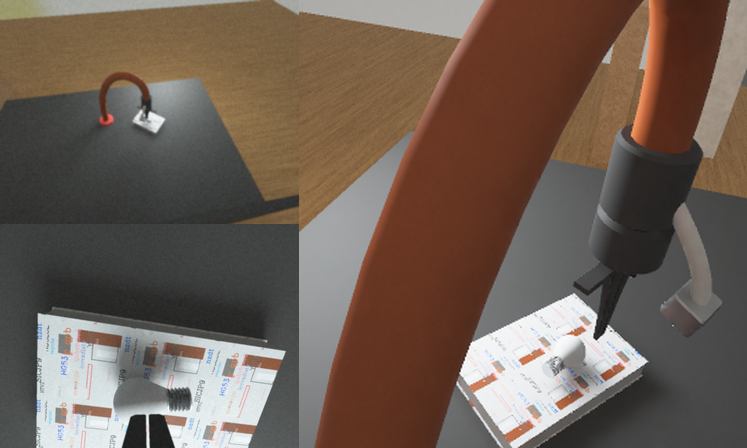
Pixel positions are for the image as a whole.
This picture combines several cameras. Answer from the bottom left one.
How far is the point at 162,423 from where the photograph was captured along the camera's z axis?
0.084 m

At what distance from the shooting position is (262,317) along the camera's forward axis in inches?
7.02

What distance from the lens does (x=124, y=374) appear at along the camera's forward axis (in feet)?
0.531

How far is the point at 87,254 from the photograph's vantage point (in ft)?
0.520

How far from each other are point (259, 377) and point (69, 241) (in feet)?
0.580

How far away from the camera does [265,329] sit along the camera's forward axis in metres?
0.182

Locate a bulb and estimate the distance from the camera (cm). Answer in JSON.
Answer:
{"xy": [148, 399], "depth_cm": 13.7}

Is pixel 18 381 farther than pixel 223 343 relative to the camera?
Yes

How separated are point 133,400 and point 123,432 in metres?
0.061

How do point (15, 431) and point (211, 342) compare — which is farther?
point (15, 431)

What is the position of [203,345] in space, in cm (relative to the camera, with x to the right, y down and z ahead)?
(4.0, 0.7, 15.7)

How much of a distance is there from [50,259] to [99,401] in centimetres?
11.4

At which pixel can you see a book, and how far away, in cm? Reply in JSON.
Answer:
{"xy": [162, 358], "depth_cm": 15.9}

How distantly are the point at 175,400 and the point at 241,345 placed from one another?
0.064m

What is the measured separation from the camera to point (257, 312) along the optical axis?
0.177 meters

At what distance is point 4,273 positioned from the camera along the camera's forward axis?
6.32 inches

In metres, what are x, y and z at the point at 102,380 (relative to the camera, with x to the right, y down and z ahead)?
(-0.036, 0.034, 0.163)

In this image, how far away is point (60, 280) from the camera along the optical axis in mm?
164

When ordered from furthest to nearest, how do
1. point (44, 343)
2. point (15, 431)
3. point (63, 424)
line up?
point (15, 431)
point (63, 424)
point (44, 343)
